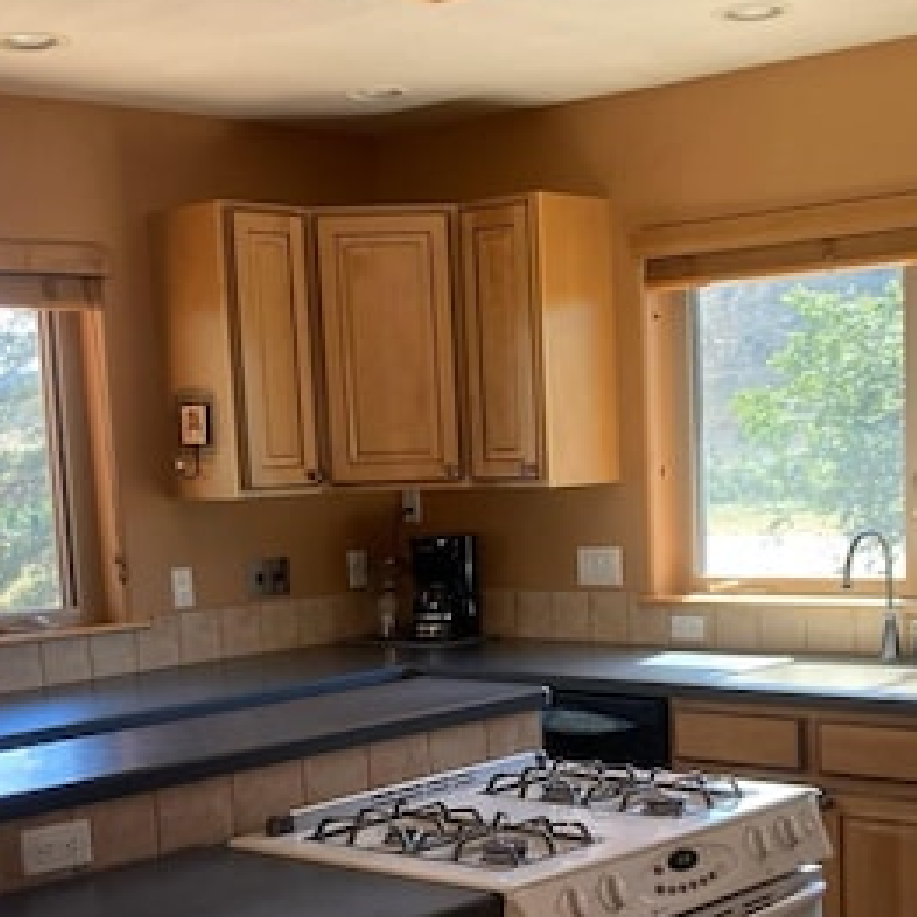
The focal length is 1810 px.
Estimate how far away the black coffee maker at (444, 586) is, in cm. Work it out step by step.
Endpoints: (441, 532), (447, 639)
Real size ~ 32.5 cm
Apparent size = sqrt((447 - 441)**2 + (639 - 532)**2) = 107 px
Distance from the camera = focal length * real size / apparent size = 1810 * 32.5 / 107 = 549.8 cm
